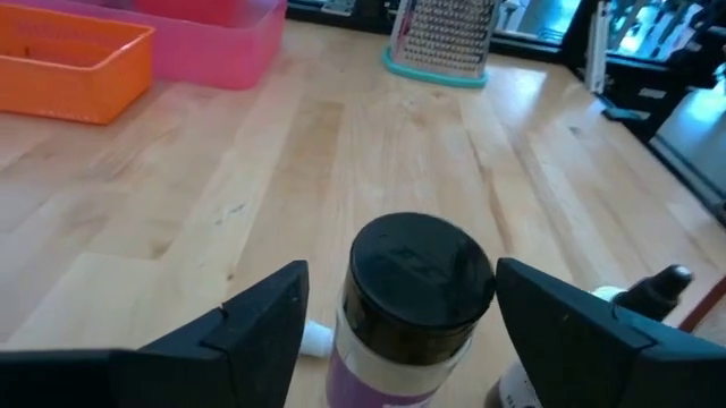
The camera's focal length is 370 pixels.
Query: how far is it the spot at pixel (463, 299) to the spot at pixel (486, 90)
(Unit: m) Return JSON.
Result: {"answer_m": 0.477}
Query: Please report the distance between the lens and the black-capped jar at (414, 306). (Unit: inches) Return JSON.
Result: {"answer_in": 3.5}
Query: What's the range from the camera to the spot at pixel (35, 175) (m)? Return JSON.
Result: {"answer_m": 0.262}
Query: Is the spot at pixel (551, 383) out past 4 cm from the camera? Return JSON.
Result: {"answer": true}
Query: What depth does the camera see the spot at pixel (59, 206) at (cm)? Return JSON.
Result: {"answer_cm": 24.3}
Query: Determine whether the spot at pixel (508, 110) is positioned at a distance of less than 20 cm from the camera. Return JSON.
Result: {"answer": false}
